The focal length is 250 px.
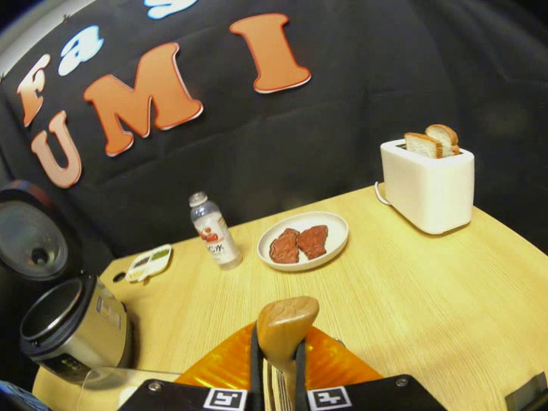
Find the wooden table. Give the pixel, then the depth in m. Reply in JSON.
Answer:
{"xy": [454, 303], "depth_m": 0.232}

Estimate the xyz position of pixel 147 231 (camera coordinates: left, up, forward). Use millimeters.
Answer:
(458, -103, 782)

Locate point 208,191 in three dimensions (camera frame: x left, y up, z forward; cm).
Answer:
(20.0, 5.1, 72.1)

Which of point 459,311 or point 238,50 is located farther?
point 238,50

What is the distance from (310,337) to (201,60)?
0.737 m

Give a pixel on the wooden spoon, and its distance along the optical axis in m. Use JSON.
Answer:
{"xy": [284, 325], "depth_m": 0.100}

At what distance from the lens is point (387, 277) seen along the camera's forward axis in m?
0.337

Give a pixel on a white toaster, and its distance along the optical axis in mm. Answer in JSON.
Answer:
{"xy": [428, 180], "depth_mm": 330}

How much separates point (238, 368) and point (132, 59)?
855 mm

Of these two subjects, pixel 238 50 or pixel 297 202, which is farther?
pixel 297 202

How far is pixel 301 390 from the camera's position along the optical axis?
0.063m

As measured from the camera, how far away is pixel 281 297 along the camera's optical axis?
1.251 feet

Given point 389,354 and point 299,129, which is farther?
point 299,129

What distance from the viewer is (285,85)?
59.2 centimetres

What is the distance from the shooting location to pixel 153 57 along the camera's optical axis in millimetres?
522

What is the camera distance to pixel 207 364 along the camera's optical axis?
82 millimetres

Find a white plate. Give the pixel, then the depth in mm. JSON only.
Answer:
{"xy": [334, 241], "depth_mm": 475}

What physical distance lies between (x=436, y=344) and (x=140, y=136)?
86.0 cm

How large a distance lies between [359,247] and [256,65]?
1.919 feet

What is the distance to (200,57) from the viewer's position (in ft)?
1.777

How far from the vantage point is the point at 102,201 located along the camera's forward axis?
724mm

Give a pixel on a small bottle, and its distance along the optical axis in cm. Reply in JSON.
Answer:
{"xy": [214, 229], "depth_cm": 48.8}

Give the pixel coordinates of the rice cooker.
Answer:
(79,327)
